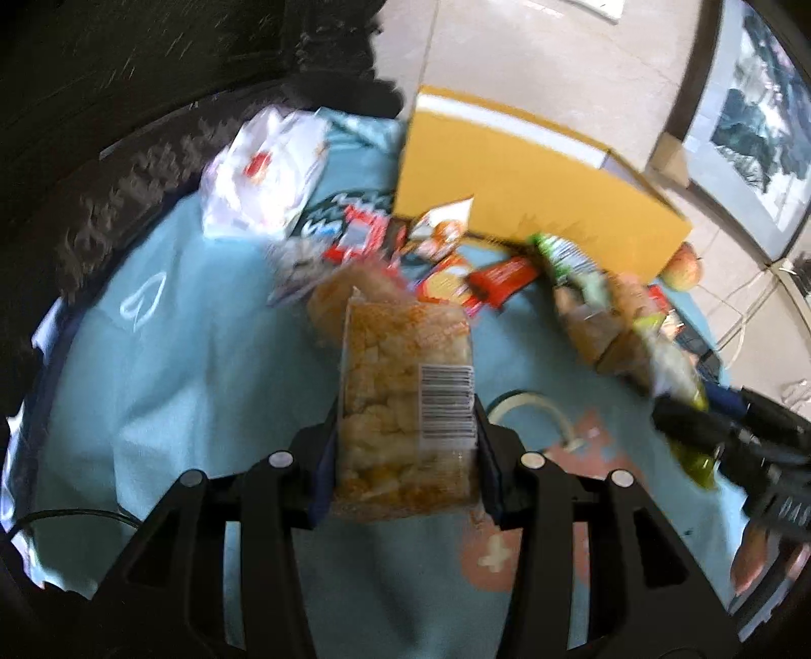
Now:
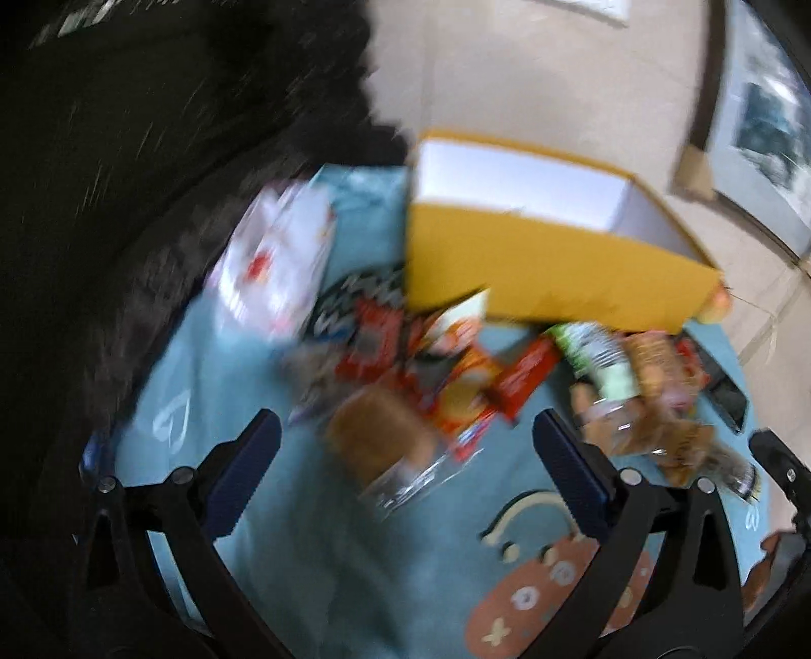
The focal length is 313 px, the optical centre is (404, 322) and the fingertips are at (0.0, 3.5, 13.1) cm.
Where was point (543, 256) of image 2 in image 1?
[526, 173]
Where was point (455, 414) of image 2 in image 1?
[441, 295]
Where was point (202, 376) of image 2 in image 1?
[181, 264]
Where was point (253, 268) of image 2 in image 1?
[252, 164]
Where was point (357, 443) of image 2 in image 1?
[342, 308]
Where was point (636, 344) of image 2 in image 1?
[612, 277]
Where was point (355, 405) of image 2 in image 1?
[342, 273]
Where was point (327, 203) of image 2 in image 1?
[325, 132]
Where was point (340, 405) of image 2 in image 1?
[325, 276]
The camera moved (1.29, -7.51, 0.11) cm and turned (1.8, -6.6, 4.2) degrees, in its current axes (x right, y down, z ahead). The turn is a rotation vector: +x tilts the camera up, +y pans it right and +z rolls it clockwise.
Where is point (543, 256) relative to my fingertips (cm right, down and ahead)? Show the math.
Match in image 1: (526, 173)
Lens distortion: too large to triangulate
Estimated depth ≈ 21.3 cm
Right of the camera ≈ 10.3 cm
Down from the camera ≈ -5.0 cm
Offset = (right, down, depth) − fingertips = (10.3, -5.0, 21.3) − (0.0, 3.5, 13.1) = (10.3, -8.5, 8.2) cm
Is that point where the fingertips would close? no
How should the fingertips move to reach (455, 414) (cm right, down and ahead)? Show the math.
Match in image 1: (441, 295)
Lens distortion: small
Corrected for the turn = (441, 295) rotated by (-1.8, 6.6, -4.2) degrees = (476, 300)
Parallax in y = 300 − 414 = -114 px
Pixels from centre = 300 − 322 = -22 px
Depth = (focal length × move down − pixels from centre × move ahead) / parallax = (313 × (-7.51) − (-22) × 0.11) / (-114) = (-2350.63 − (-2.42)) / (-114) = -2348.21 / (-114) = 20.6 cm
Right of the camera ≈ 3.5 cm
Down from the camera ≈ 6.3 cm
Offset = (right, down, depth) − fingertips = (3.5, 6.3, 20.6) − (0.0, 3.5, 13.1) = (3.5, 2.8, 7.5) cm
Is that point where the fingertips would close? no
